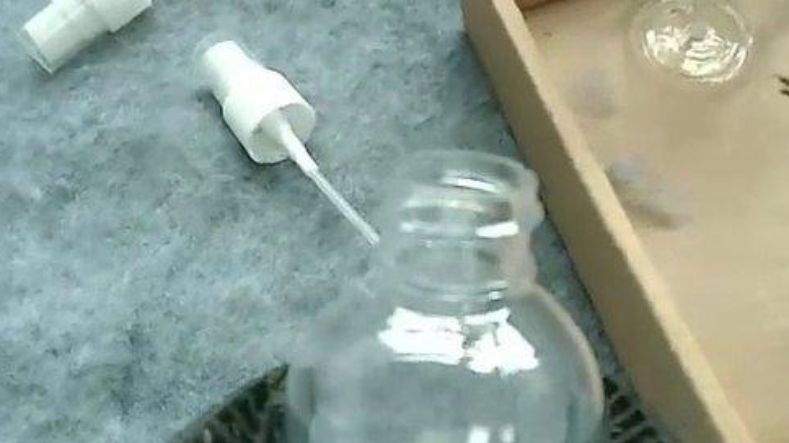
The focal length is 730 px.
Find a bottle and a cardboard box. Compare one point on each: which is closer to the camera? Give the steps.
Bottle: pixel (444, 414), depth ≈ 9.4 cm
Cardboard box: pixel (745, 316), depth ≈ 19.5 cm
Compare the depths: 9.4 < 19.5
Closer: bottle
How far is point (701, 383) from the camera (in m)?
0.147
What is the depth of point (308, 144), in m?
0.228
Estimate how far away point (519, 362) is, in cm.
9.8
